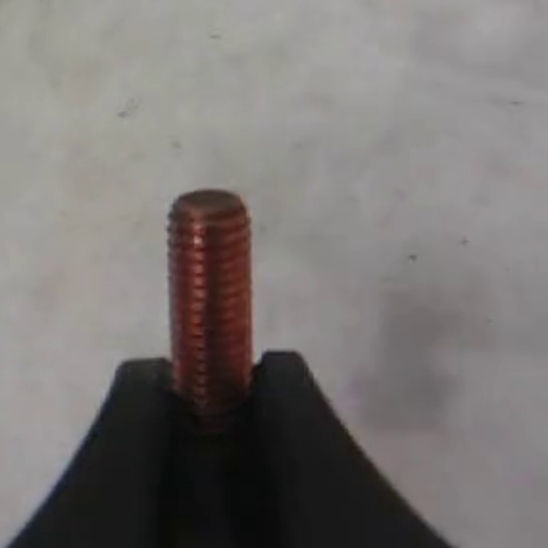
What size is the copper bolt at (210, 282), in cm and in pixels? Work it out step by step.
True size ≈ 2.6 cm
Edge pixels: (210, 191), (210, 431)
Apparent size = 431 − 191 = 240 px
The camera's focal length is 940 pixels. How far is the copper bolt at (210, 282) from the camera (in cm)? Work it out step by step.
Distance = focal length × true size / apparent size = 940 × 2.6 / 240 = 10.2 cm
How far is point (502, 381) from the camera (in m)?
0.164
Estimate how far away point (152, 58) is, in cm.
16.6
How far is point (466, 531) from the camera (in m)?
0.167
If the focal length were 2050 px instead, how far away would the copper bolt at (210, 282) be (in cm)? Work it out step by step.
Distance = focal length × true size / apparent size = 2050 × 2.6 / 240 = 22.2 cm
